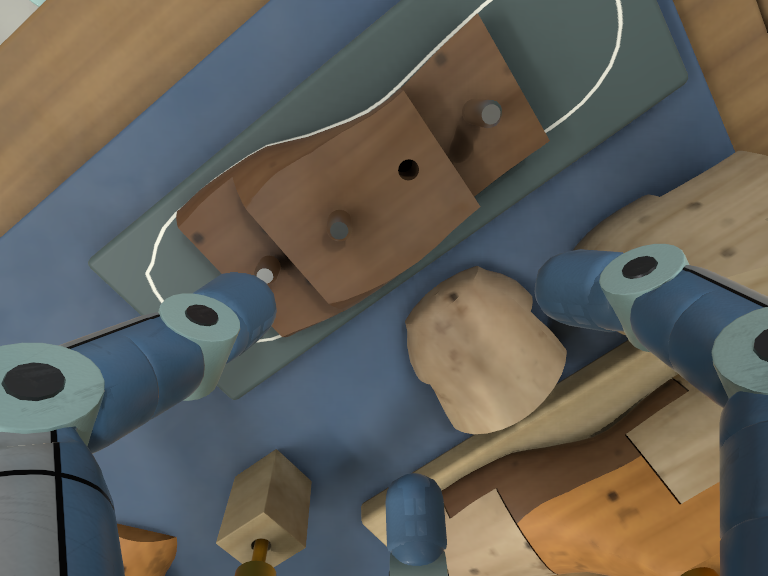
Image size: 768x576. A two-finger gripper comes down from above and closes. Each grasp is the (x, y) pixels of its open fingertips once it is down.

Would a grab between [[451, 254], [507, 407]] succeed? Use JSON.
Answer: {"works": true}

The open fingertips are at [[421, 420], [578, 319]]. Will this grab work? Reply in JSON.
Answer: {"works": true}

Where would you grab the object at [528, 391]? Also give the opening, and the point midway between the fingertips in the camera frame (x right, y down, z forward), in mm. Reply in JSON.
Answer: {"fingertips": [[416, 415], [568, 297]], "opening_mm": 89, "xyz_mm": [48, 33, 222]}

